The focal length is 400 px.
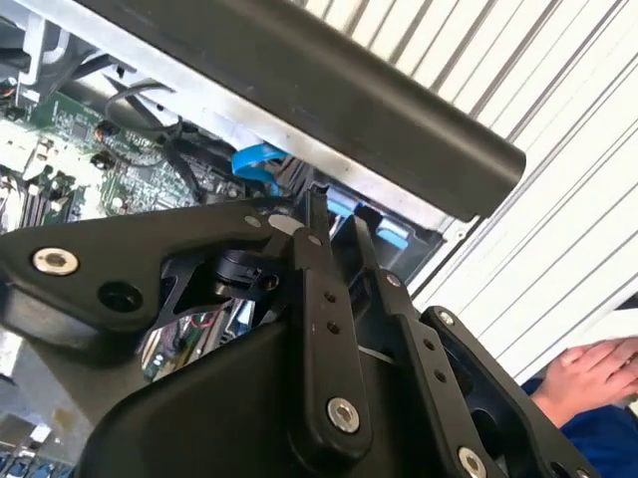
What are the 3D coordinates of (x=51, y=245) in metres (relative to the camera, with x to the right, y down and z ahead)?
(-0.048, 0.001, 0.070)

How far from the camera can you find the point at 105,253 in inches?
2.93

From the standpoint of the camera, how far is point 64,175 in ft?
1.118

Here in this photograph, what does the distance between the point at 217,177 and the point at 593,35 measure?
0.994ft

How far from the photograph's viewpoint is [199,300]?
104mm

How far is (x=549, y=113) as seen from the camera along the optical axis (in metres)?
0.309

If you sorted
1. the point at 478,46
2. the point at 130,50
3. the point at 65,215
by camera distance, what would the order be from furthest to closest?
1. the point at 65,215
2. the point at 478,46
3. the point at 130,50

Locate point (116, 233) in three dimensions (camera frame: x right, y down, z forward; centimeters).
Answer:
(-4.1, -0.1, 8.1)

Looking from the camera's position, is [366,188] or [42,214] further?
[42,214]

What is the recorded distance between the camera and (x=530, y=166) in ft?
1.092

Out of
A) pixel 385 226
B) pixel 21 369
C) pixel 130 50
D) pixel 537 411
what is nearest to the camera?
pixel 21 369

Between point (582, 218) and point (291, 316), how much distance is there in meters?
0.361

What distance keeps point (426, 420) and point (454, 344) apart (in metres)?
0.041

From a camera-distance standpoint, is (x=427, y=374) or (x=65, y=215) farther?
(x=65, y=215)

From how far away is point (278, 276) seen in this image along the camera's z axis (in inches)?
4.35

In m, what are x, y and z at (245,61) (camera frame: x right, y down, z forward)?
(-0.027, -0.067, 0.149)

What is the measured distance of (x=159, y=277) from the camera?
3.00 inches

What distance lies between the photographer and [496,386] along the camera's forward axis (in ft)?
0.315

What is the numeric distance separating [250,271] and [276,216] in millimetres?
25

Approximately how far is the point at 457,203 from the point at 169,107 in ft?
0.559

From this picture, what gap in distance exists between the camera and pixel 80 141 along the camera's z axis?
326 mm

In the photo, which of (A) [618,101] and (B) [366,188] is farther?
(A) [618,101]
